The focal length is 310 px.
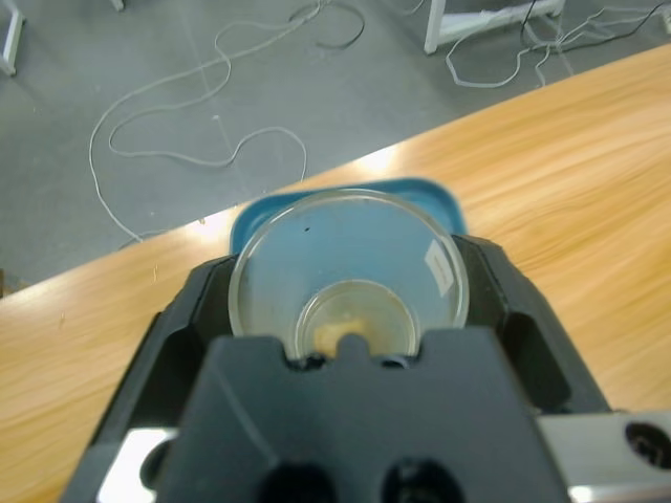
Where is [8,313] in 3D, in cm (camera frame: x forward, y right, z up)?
(22.7, -25.2, -3.2)

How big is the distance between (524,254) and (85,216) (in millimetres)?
1521

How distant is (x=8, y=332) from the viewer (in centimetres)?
22.1

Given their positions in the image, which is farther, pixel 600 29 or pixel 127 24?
pixel 127 24

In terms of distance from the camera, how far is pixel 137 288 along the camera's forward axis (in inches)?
9.00

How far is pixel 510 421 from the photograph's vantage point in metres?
0.044

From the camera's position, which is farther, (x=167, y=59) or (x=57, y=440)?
(x=167, y=59)

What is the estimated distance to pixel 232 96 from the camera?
1425 mm

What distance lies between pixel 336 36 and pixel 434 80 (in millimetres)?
576

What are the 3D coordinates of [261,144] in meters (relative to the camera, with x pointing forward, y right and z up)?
(1.289, -0.335, 0.530)

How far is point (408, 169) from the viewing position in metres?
0.257

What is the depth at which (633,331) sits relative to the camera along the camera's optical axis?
19.2cm

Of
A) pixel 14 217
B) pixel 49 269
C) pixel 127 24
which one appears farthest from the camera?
pixel 127 24

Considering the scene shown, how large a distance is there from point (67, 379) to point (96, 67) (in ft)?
6.992

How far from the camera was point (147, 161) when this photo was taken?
1.301 metres

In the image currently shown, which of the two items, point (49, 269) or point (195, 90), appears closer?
point (49, 269)

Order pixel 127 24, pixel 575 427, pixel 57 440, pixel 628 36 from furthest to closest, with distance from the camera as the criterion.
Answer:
pixel 127 24
pixel 628 36
pixel 57 440
pixel 575 427

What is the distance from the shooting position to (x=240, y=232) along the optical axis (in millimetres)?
232

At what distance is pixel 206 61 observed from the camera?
154.8 cm

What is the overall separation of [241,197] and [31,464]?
1093 millimetres

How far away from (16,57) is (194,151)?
63.92 inches

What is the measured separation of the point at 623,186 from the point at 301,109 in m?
1.349

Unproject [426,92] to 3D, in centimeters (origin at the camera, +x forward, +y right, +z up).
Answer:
(133.2, 35.9, 76.8)
